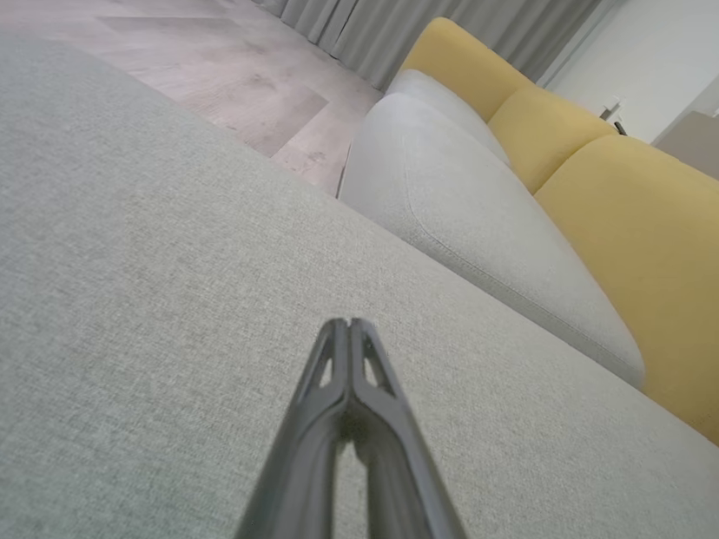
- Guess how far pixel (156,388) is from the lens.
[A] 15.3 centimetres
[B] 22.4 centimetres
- [A] 15.3 centimetres
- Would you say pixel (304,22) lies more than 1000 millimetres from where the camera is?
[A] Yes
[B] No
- [A] Yes
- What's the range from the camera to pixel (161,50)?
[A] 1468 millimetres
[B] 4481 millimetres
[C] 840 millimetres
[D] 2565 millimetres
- [A] 1468 millimetres
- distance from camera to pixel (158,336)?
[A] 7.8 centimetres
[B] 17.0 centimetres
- [B] 17.0 centimetres
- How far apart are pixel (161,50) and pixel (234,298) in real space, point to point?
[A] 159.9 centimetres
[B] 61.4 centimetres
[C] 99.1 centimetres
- [A] 159.9 centimetres
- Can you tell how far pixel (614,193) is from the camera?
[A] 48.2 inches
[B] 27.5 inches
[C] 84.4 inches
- [A] 48.2 inches
